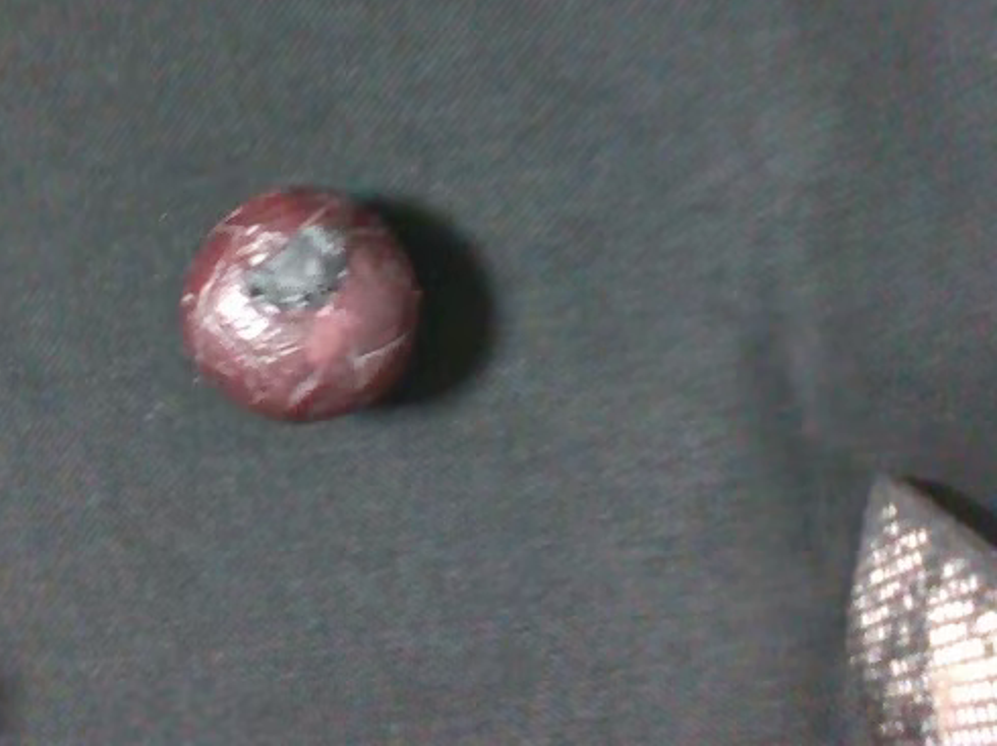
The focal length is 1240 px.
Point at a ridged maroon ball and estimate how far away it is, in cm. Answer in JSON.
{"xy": [298, 303], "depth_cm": 28.9}
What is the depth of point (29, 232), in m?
0.349
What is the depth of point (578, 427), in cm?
33.5
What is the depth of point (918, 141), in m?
0.322
